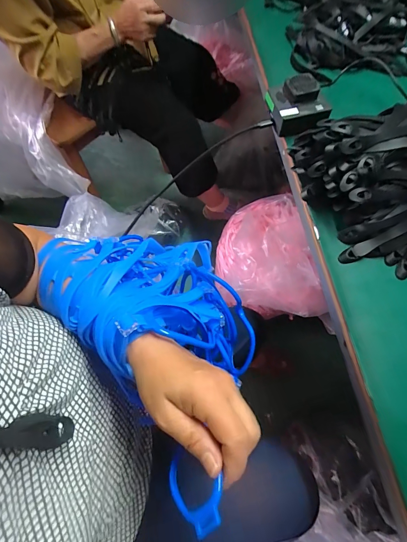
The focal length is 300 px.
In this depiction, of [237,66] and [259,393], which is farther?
[237,66]

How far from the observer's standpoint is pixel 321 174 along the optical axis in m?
0.382

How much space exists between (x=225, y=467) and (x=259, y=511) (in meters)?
0.306

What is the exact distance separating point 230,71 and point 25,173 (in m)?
0.899

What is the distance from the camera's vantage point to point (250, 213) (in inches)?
38.71

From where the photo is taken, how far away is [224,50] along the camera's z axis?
118.2 centimetres

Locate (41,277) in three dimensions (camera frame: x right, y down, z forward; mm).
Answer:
(-165, 7, 308)

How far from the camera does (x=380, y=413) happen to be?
295mm

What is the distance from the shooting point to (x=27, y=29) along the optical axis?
0.743m

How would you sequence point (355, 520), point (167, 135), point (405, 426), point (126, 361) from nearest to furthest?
1. point (126, 361)
2. point (405, 426)
3. point (355, 520)
4. point (167, 135)

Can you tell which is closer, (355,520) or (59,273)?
(59,273)

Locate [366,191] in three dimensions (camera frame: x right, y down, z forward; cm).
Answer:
(18.2, -8.9, 33.9)

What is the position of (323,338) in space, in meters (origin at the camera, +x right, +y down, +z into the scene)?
(0.366, 0.206, 0.922)

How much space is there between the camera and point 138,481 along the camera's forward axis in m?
0.365

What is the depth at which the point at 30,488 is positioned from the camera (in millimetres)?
220

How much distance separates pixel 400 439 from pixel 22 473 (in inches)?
12.71

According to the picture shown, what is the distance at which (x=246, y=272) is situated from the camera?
2.761ft

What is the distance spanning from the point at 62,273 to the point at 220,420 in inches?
8.41

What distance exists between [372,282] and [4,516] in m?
0.395

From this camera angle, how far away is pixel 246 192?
50.71 inches

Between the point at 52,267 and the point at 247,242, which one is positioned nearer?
the point at 52,267

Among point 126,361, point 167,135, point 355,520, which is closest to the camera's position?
point 126,361

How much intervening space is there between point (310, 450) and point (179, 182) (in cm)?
89.2
